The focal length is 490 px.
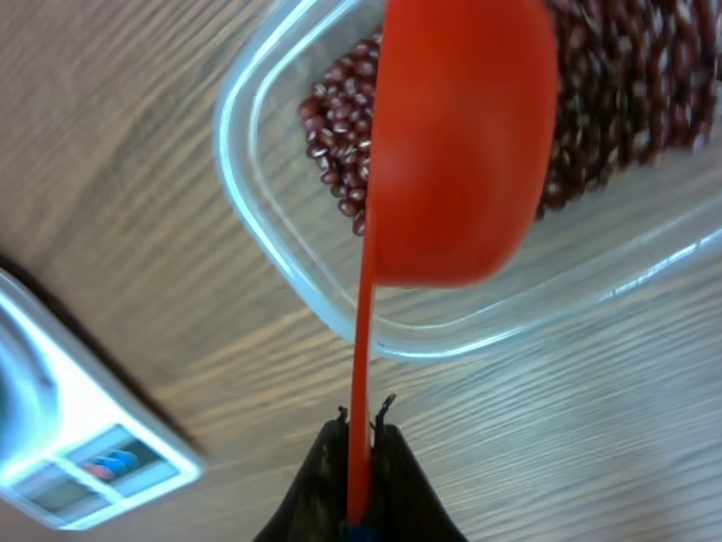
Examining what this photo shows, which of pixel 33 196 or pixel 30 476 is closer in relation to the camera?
pixel 33 196

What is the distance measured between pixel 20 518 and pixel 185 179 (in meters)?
0.35

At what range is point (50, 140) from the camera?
24.0cm

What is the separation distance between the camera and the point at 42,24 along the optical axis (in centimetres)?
21.5

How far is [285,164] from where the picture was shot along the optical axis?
0.719 ft

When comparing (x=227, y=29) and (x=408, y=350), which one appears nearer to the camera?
(x=408, y=350)

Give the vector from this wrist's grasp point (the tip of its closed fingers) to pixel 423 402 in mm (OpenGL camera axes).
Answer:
(32, -37, -169)

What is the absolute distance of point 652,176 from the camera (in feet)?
0.62

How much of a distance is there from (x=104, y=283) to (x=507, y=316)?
216mm

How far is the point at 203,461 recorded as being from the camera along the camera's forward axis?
322 millimetres

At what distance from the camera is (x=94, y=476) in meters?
0.32

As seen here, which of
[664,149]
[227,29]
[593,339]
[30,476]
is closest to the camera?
[664,149]

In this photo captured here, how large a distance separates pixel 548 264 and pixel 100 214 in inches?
8.76

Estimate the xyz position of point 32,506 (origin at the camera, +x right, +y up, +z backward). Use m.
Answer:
(-0.236, -0.169, -0.355)

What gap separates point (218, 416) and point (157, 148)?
0.16 meters

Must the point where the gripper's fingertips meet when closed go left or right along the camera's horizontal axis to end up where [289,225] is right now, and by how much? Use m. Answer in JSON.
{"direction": "left", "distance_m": 0.036}

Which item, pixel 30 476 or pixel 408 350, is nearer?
pixel 408 350

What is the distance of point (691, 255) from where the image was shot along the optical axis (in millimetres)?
200

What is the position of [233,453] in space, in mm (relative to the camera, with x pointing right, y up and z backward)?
(-81, -117, -314)

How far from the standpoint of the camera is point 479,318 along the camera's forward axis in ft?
0.77

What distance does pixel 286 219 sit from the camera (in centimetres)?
23.1

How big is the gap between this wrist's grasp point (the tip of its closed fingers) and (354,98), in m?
0.12

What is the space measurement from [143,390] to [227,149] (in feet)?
0.71

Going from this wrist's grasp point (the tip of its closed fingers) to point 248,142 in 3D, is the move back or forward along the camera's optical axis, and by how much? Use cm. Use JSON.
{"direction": "forward", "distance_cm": 5.1}

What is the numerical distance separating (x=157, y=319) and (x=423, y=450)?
16.9 centimetres

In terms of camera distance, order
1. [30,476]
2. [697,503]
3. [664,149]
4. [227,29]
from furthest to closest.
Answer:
1. [30,476]
2. [697,503]
3. [227,29]
4. [664,149]

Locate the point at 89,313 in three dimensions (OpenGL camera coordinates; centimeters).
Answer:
(-15.7, -2.5, -28.5)
